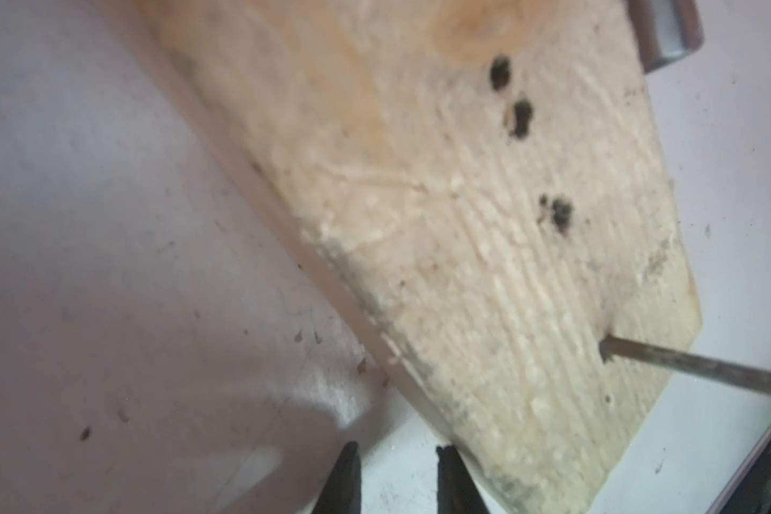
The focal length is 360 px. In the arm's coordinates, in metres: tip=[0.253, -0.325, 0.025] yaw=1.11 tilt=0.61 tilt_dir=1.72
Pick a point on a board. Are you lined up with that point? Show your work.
Board: at (410, 95)
Going straight down, the gripper lands at: (375, 438)
Error right in the picture ~ -0.009 m (measured in the arm's xy plane; from this camera angle, the point appears right of the landing spot)
Error up in the picture ~ 0.081 m
Picture right, in the arm's axes = (cos(yaw), sin(yaw)) = (cos(1.11), sin(1.11)) = (0.445, 0.896)
Picture up, in the arm's axes = (-sin(yaw), cos(yaw)) = (-0.896, 0.445)
Move = error right * picture right + error up * picture up = -0.009 * (0.445, 0.896) + 0.081 * (-0.896, 0.445) = (-0.077, 0.028) m
Target = tip + move = (0.253, -0.325) + (-0.077, 0.028) = (0.176, -0.297) m
Length of the move = sqrt((-0.077)**2 + 0.028**2) = 0.082 m
Lined up (within 0.02 m)? 0.082 >= 0.02, so no
